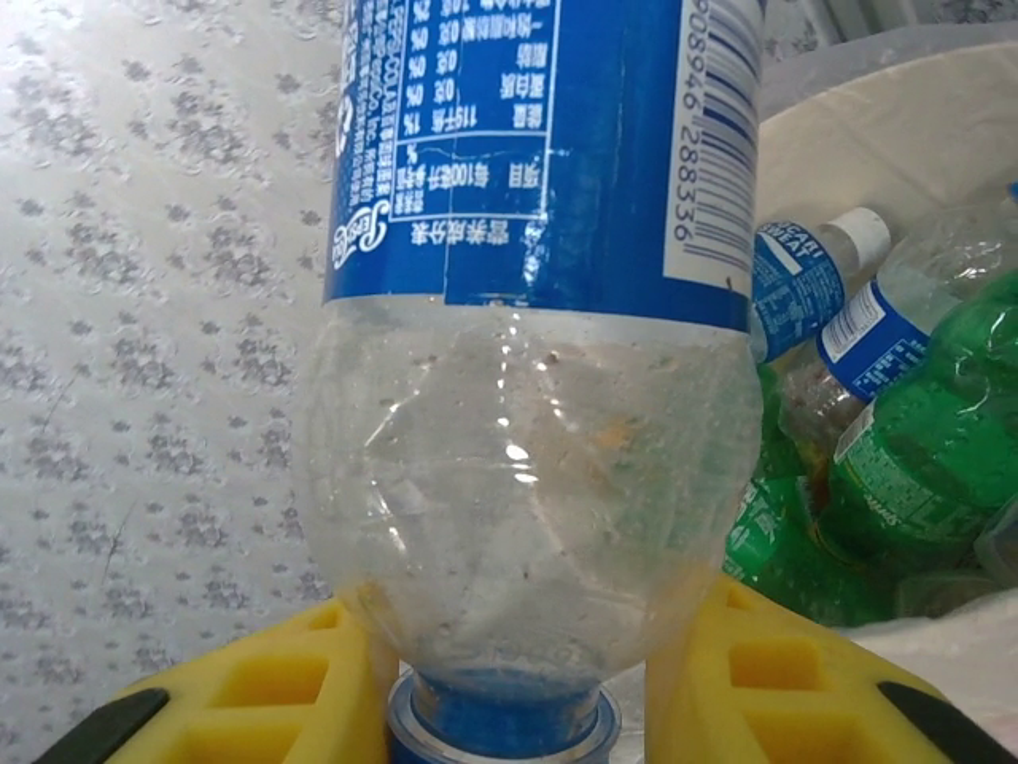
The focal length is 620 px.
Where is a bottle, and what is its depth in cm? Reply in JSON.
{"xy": [525, 319], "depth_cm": 7.0}
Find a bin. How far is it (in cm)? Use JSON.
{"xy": [891, 112], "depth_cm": 27.6}
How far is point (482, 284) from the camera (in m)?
0.070
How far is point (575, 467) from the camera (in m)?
0.068
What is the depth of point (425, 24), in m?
0.072
